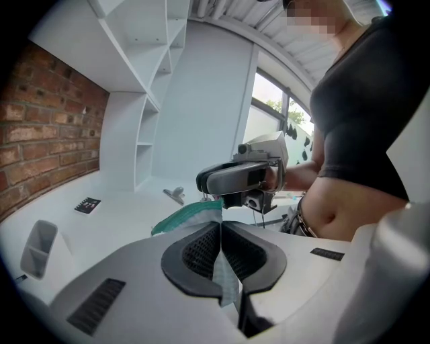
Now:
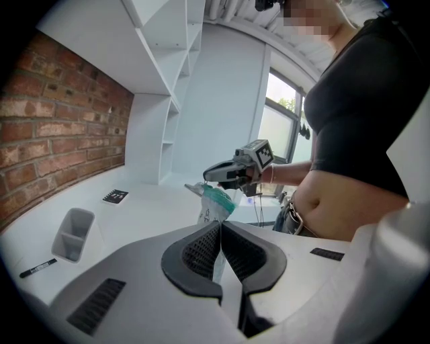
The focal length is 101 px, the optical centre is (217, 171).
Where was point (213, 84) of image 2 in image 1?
[197, 83]
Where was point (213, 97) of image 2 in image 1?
[197, 96]
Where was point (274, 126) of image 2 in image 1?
[260, 126]
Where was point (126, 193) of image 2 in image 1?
[99, 201]
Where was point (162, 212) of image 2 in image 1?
[134, 223]
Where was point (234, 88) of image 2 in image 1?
[219, 87]
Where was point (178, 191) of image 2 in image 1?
[156, 198]
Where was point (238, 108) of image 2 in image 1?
[223, 108]
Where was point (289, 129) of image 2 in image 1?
[275, 129]
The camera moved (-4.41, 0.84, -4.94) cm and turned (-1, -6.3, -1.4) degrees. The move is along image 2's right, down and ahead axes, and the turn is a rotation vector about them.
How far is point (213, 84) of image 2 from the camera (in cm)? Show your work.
Match in image 1: (197, 83)
Lens distortion: too large to triangulate
Depth by eye ≈ 79.6 cm
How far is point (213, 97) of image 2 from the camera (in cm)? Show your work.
Match in image 1: (197, 96)
Lens distortion: too large to triangulate
Depth by eye ≈ 83.4 cm
